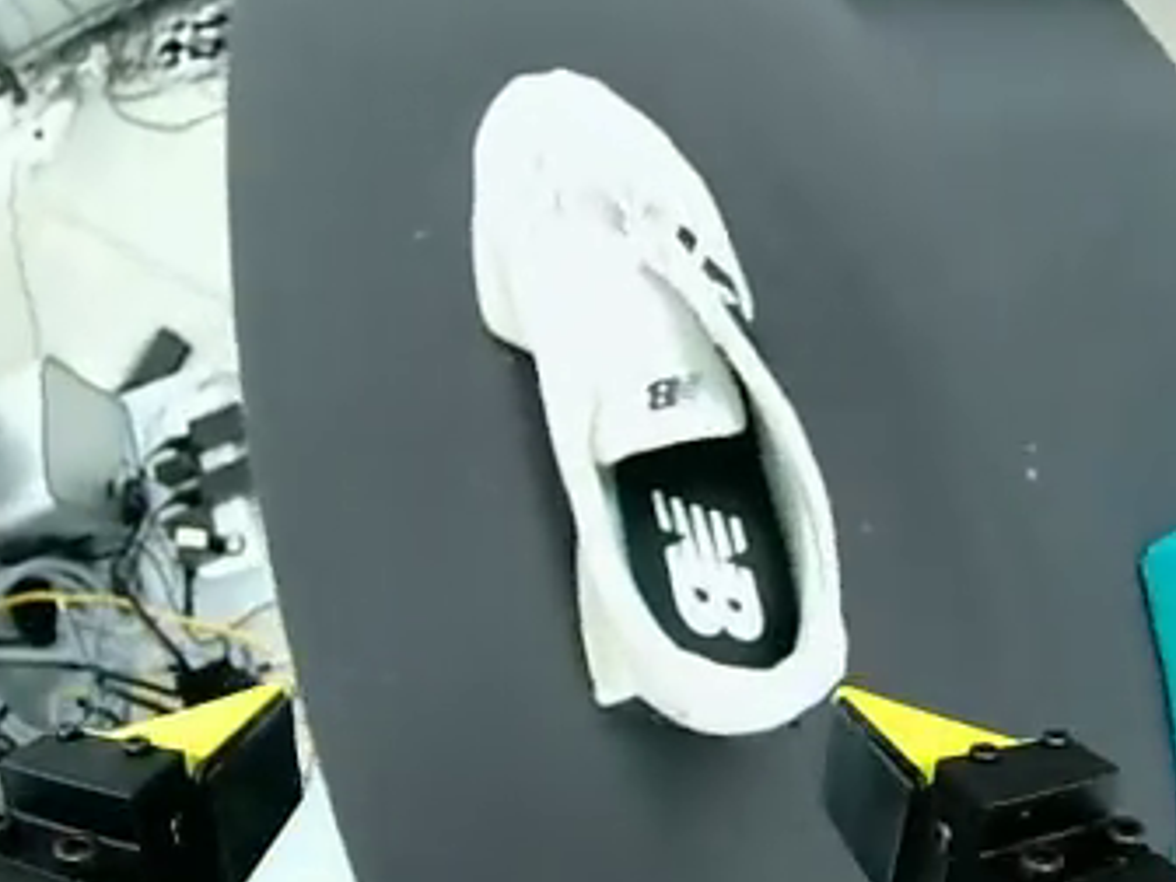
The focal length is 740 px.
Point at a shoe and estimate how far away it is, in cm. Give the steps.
Pixel: (649, 439)
Opposite edges: (548, 433), (766, 368)
Apparent span = sqrt((766 - 548)**2 + (433 - 368)**2) = 227 px
Real span ~ 7.3 cm
Distance = focal length * real span / apparent span = 740 * 7.3 / 227 = 23.8 cm
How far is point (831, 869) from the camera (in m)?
0.27
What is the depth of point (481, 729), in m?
0.29
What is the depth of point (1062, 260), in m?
0.34
